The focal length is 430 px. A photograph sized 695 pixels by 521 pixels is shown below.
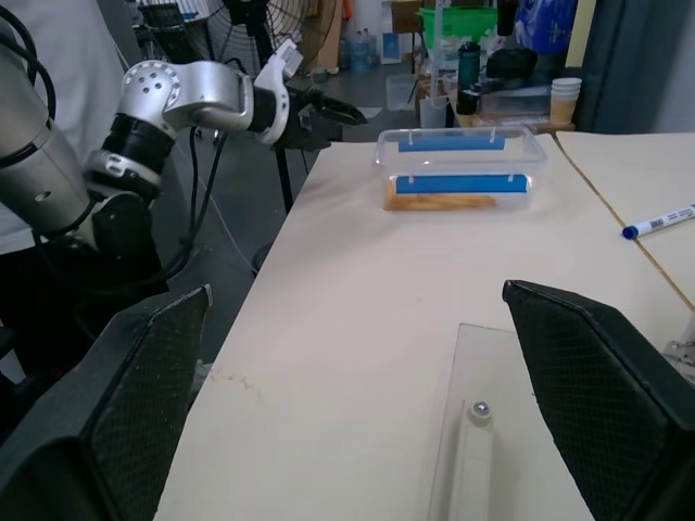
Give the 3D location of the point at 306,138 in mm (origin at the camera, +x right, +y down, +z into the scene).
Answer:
(-39, -140, 498)

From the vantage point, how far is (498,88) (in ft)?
3.80

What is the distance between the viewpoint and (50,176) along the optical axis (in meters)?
0.32

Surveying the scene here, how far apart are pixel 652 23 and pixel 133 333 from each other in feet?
3.86

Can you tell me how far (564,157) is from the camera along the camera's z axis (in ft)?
2.01

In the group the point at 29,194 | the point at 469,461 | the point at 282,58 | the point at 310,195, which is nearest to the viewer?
the point at 469,461

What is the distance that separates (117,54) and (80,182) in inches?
15.69

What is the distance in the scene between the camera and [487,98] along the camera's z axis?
3.834 feet

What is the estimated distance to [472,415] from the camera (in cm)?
26.2

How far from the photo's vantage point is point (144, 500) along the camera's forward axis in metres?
0.07

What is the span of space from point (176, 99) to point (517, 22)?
121.9 cm

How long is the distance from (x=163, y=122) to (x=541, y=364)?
15.58 inches

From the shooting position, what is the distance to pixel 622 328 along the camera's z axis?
70 mm

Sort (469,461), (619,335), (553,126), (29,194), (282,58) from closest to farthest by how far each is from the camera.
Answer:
(619,335) → (469,461) → (29,194) → (282,58) → (553,126)

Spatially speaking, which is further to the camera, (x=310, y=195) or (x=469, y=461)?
(x=310, y=195)

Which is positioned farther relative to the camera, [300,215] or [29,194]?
[300,215]

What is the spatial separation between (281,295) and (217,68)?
8.71 inches

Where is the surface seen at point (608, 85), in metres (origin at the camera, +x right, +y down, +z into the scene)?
(0.597, -0.386, 0.943)

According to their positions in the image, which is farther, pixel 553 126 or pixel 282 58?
pixel 553 126

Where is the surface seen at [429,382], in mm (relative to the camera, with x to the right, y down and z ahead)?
(63, 88, 304)

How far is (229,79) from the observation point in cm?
40.6

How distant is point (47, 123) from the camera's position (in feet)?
1.03

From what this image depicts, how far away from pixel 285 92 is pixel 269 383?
30.1 cm
